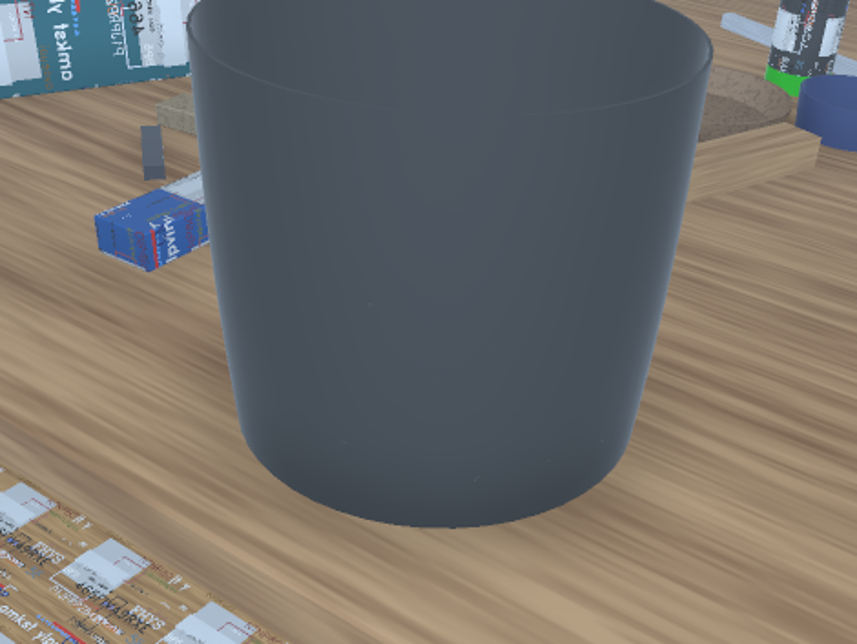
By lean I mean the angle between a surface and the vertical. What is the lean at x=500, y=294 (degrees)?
1
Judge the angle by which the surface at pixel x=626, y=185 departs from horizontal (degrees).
90
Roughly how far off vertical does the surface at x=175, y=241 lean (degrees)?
0
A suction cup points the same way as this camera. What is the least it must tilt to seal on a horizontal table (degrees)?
59
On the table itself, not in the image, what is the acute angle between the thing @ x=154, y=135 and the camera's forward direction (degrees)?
14
